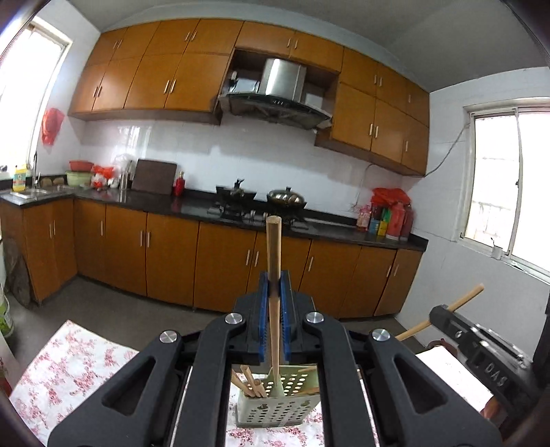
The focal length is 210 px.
**Question:** Does the gap between the lens and pixel column 216, row 202 exceed 90 centimeters?
**Answer:** Yes.

**Question:** Camera-to-pixel column 122, row 124 range? Round it. Answer in a sentence.
**Answer:** It's 153 centimeters away.

**Question:** Roughly how far is pixel column 168, row 117 from the brown kitchen cabinets at column 172, row 258 in the actual scene? Round it. Answer in a sentence.
**Answer:** They're about 117 centimeters apart.

**Question:** Check whether the distance from the camera to the brown kitchen cabinets at column 172, row 258 exceeds 60 centimeters.
**Answer:** Yes.

**Question:** is the camera less than 70 centimeters away from pixel column 276, row 57
**Answer:** No.

**Question:** Of pixel column 338, row 118 and pixel column 288, row 152, which sits deeper in the scene? Answer in a sentence.
**Answer:** Pixel column 288, row 152 is deeper.

